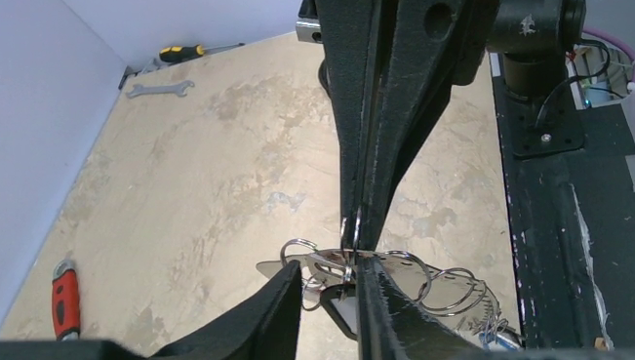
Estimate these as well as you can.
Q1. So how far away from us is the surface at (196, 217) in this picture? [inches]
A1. Around 23.3in

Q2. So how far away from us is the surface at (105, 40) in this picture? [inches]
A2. Around 35.9in

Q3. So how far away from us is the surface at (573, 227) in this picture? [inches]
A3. Around 14.4in

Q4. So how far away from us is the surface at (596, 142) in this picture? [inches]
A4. Around 15.6in

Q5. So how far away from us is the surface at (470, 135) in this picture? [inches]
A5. Around 18.7in

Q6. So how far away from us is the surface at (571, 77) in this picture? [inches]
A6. Around 17.0in

